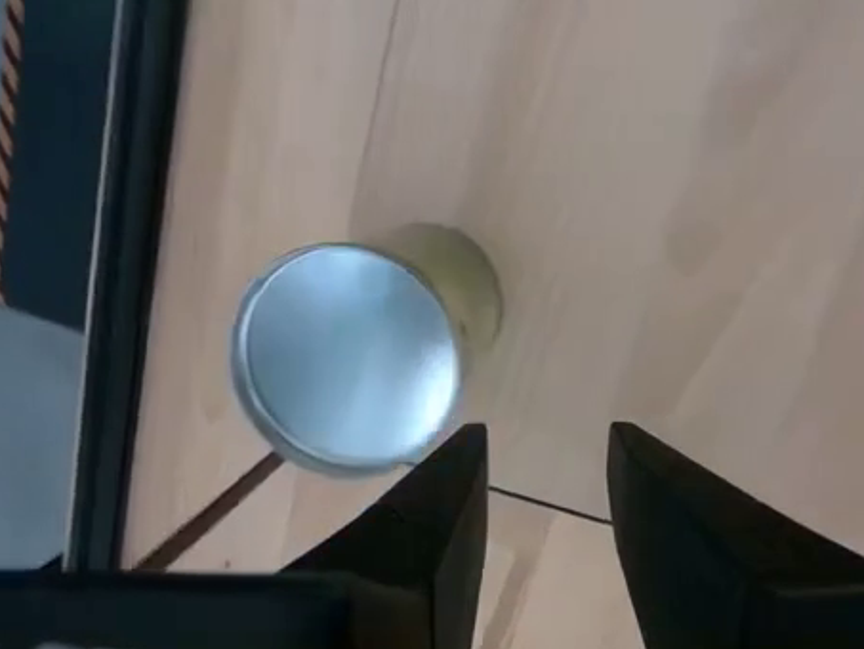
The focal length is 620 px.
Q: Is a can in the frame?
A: Yep
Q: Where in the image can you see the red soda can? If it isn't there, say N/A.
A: N/A
